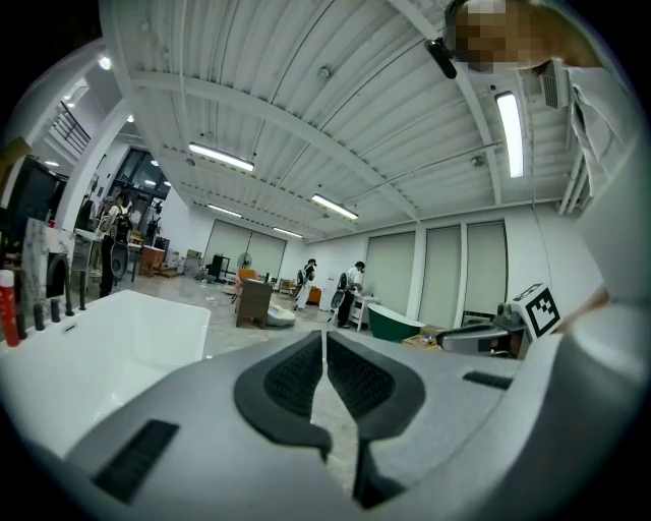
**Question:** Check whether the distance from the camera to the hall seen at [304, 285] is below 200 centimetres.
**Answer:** no

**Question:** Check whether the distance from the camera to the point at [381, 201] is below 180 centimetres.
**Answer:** no

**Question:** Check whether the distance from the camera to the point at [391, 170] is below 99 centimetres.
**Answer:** no

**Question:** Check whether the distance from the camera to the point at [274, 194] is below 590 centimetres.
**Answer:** yes

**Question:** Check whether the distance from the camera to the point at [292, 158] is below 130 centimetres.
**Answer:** no

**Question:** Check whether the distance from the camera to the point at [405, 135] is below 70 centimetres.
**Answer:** no

